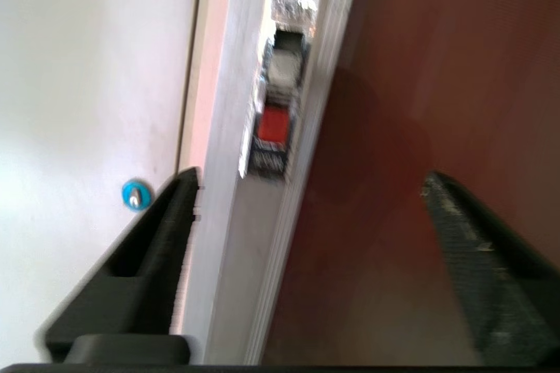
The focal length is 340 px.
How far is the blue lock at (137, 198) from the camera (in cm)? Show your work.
True span ≈ 5.0 cm
Opposite edges: (137, 180), (137, 211)
Span in the image = 211 - 180 = 31 px
Distance from the camera = focal length · true span / span in the image = 340 · 5.0 / 31 = 54.8 cm
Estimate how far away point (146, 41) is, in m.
0.466
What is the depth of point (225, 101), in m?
0.236
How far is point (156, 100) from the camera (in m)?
0.490
